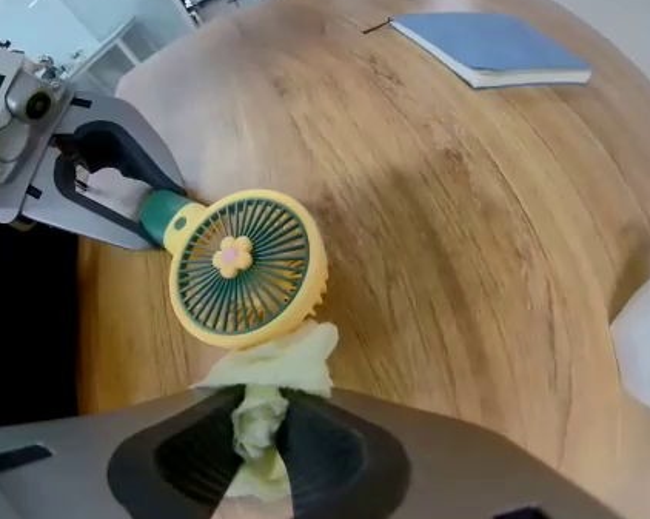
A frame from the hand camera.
Q: In the actual world, the point at [194, 370] is how far from the pale yellow-green cloth @ [262, 382], in cm?
A: 6.5 cm
Q: 20 cm — is the point at [147, 87] closer than that to the camera?
A: No
Q: Kindly provide the distance between the point at [470, 361] and the point at [256, 342]. I need it in cm.
A: 11.0 cm
Q: Looking from the camera, how much further away is the point at [470, 361] than the pale yellow-green cloth @ [262, 382], in cm?
A: 2.4 cm
Q: closer one? the point at [375, 296] / the point at [256, 342]
A: The point at [256, 342]
